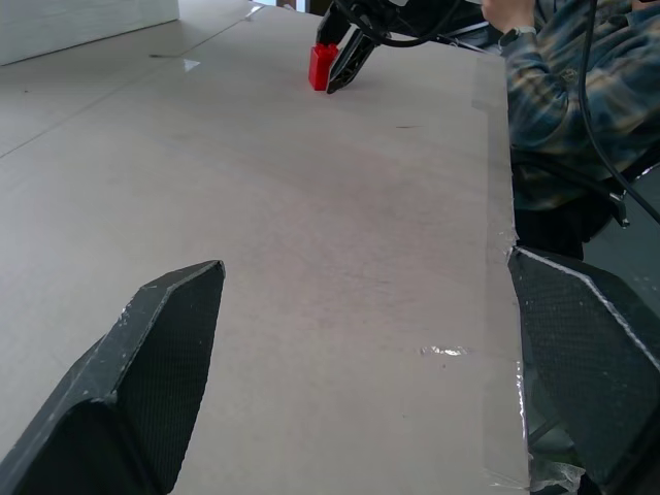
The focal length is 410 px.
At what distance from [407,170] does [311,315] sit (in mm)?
174

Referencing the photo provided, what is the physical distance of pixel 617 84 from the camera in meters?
0.575

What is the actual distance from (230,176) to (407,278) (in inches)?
6.01

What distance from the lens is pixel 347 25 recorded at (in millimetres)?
414

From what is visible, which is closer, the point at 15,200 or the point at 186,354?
the point at 186,354

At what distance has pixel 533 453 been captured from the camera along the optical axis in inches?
7.16

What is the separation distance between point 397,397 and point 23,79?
440mm

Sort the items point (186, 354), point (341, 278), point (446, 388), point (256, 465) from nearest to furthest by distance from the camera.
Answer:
point (186, 354) < point (256, 465) < point (446, 388) < point (341, 278)

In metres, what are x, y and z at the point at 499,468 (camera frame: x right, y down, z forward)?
(0.074, 0.096, 0.175)

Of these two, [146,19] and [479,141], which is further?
[146,19]

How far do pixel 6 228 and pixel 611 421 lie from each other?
0.305 m

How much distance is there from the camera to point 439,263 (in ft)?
0.871

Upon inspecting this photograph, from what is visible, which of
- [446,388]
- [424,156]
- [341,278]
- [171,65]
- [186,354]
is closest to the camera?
[186,354]

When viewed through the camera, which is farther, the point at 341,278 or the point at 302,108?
the point at 302,108

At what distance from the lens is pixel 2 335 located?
0.194 metres

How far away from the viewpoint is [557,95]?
2.040 feet

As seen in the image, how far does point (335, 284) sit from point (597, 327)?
0.179 m

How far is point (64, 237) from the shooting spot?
24.4 cm

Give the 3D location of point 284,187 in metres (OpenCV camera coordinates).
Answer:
(-0.035, -0.047, 0.305)

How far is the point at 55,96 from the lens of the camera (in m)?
0.367

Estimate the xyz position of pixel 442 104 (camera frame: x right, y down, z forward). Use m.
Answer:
(0.125, -0.161, 0.449)

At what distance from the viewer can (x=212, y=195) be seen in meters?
0.288

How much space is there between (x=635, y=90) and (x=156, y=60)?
0.634m
